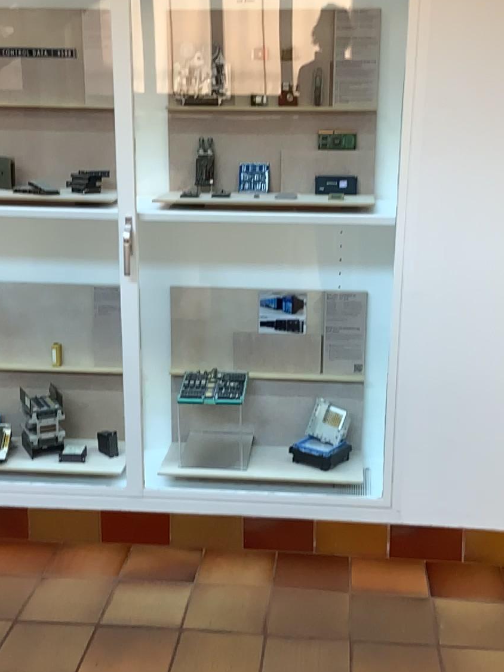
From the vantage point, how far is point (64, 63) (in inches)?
127

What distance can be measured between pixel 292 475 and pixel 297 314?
57cm

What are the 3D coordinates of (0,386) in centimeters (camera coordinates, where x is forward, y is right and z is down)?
(357, -94, 19)

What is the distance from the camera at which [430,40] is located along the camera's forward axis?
2750 mm

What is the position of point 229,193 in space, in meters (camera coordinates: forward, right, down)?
(3.16, -0.07, -0.48)

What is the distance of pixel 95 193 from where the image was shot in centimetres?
319

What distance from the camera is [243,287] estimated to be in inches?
134

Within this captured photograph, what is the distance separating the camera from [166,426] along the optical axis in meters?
3.48

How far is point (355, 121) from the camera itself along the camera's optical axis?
10.4 ft

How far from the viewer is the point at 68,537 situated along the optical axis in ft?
10.8

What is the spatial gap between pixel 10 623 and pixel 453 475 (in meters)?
1.46

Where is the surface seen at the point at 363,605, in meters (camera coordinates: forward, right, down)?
(2.94, 0.34, 0.82)

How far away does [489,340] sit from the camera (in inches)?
118

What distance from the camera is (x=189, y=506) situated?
323 cm

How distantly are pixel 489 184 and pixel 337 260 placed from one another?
2.26 feet
